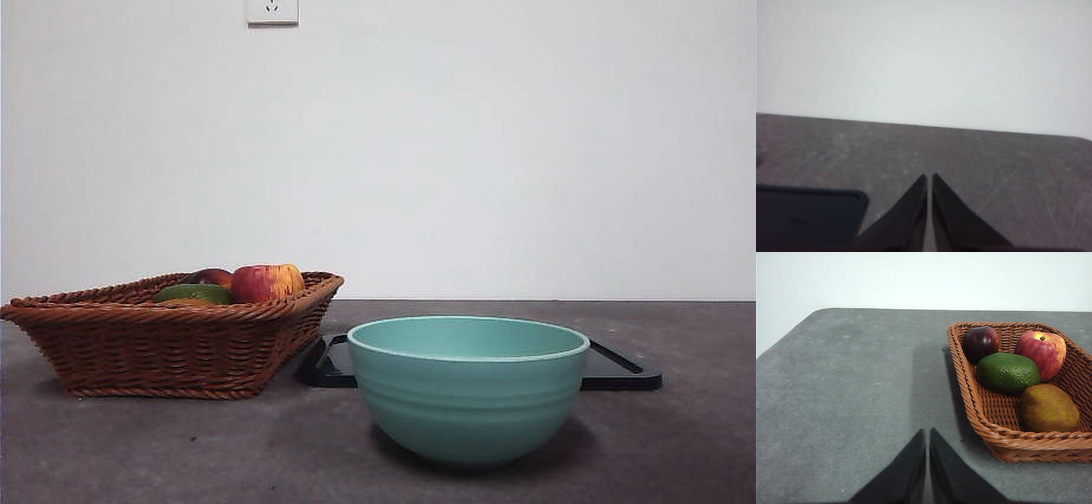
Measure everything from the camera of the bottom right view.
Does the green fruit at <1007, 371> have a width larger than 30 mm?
yep
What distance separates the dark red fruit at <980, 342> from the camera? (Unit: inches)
15.1
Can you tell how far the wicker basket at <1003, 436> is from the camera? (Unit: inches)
8.5
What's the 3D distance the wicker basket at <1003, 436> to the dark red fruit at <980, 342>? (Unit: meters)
0.201
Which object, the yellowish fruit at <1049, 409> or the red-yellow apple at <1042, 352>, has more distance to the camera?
red-yellow apple
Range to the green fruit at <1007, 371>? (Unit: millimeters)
317
